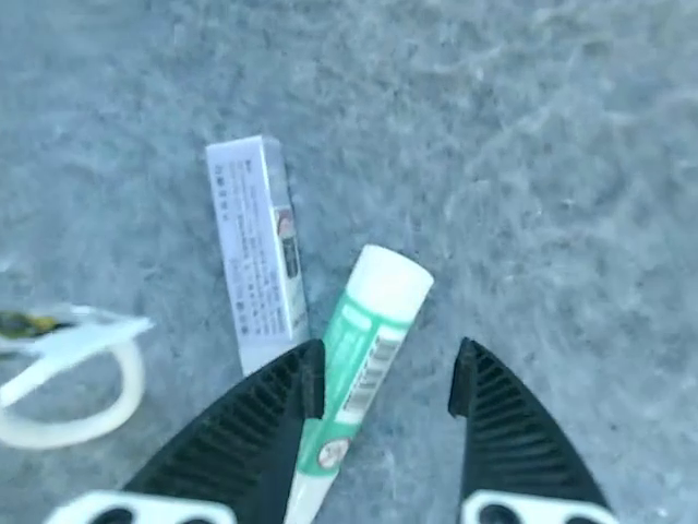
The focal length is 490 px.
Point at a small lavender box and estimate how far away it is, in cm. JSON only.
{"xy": [256, 257], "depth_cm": 12.7}
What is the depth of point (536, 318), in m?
0.132
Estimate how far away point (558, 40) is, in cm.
12.4
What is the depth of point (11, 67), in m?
0.149
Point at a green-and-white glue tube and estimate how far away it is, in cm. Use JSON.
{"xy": [370, 329], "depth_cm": 12.3}
